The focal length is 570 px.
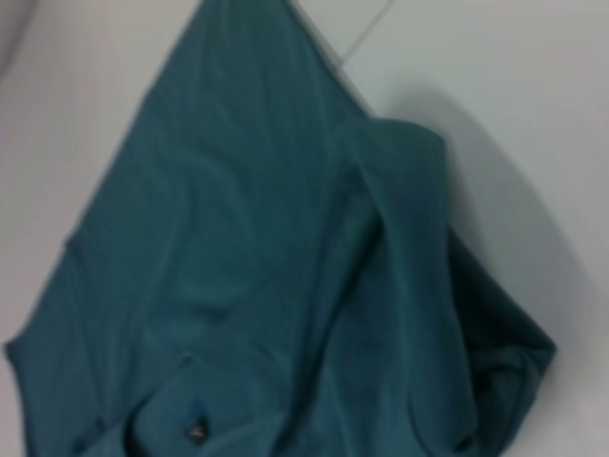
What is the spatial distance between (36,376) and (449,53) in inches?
20.73

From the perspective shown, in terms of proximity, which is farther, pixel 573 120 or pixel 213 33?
pixel 213 33

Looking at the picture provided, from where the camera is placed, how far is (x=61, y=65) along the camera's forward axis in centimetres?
69.4

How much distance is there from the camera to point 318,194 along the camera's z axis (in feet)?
1.105

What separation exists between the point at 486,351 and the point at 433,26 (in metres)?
0.165

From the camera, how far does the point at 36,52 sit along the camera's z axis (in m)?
0.769

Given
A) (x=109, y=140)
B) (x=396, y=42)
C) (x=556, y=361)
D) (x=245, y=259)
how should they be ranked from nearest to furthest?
(x=556, y=361)
(x=396, y=42)
(x=245, y=259)
(x=109, y=140)

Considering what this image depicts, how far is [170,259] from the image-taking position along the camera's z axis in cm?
44.5

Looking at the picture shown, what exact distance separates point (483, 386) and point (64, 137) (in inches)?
22.20

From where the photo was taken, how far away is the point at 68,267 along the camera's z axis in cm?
58.4

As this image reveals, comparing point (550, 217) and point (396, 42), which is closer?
point (550, 217)

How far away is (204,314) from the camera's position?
40.2cm

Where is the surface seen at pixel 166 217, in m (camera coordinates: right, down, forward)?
(-0.115, -0.011, 0.460)

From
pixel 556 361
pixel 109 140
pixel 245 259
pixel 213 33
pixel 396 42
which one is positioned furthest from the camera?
pixel 109 140

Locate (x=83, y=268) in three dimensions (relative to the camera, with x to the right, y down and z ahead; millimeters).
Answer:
(-218, 37, 558)

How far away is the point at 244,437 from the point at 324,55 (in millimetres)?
236

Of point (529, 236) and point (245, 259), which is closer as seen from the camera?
point (529, 236)

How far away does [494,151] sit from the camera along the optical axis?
261mm

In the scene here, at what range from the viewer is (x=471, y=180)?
0.877ft

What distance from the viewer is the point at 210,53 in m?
0.449

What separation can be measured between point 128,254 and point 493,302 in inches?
13.50

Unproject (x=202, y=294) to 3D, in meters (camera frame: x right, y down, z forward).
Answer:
(-0.076, 0.045, 0.407)

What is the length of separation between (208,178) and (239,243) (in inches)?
2.62
